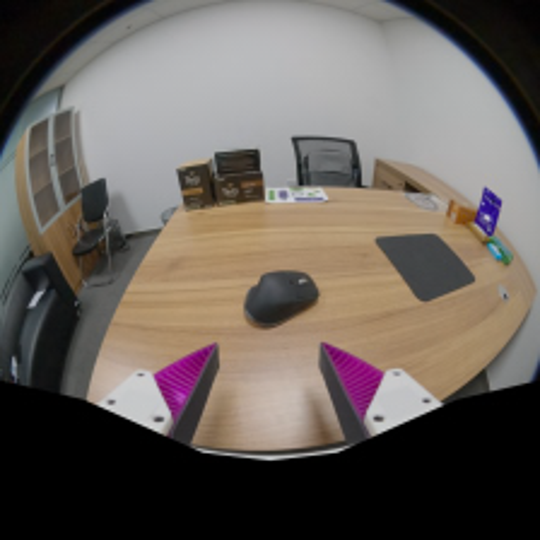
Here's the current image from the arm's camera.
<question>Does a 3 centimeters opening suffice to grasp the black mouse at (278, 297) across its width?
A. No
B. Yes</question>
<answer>A</answer>
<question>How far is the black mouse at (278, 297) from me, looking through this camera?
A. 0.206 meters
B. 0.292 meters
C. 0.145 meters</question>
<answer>B</answer>
